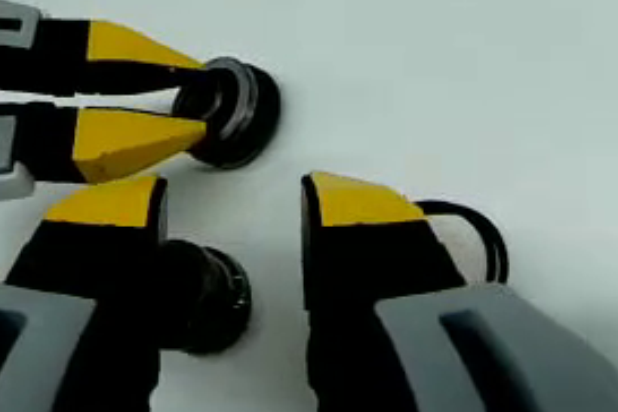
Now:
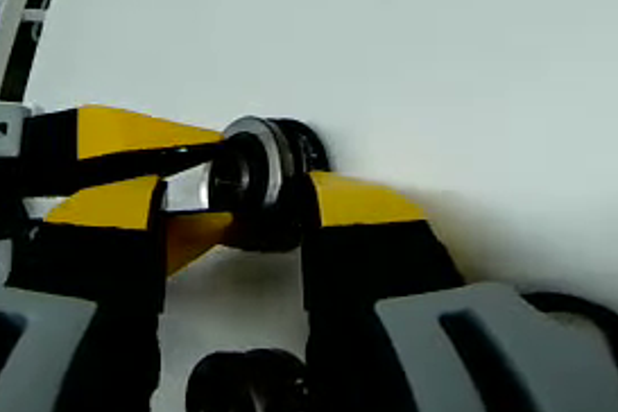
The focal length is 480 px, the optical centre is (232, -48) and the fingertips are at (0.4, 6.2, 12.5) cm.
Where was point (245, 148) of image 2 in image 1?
[224, 81]
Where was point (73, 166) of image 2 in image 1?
[80, 66]
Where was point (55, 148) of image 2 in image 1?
[64, 48]
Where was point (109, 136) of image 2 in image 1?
[115, 48]
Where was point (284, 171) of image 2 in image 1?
[249, 105]
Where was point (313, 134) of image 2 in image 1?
[275, 85]
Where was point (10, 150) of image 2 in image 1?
[23, 42]
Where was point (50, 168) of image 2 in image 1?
[58, 65]
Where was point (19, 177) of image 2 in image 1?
[26, 68]
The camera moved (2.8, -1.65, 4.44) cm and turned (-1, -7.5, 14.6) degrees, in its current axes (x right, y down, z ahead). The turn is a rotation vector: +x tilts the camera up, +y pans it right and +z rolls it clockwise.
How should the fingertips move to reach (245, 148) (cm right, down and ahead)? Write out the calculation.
In image 1: (224, 81)
Lens distortion: too large to triangulate
Depth ≈ 13.1 cm
Right of the camera ≈ 0.4 cm
Down from the camera ≈ 5.7 cm
From the fingertips = (right, down, depth) - fingertips = (0.4, 5.7, 13.1) - (0.4, 6.2, 12.5) = (0.0, -0.5, 0.6) cm
Between the fingers? maybe
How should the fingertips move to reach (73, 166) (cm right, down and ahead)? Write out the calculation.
In image 1: (80, 66)
Lens distortion: too large to triangulate
Depth ≈ 13.4 cm
Right of the camera ≈ -5.0 cm
Down from the camera ≈ 6.7 cm
From the fingertips = (right, down, depth) - fingertips = (-5.0, 6.7, 13.4) - (0.4, 6.2, 12.5) = (-5.4, 0.5, 0.9) cm
Between the fingers? no
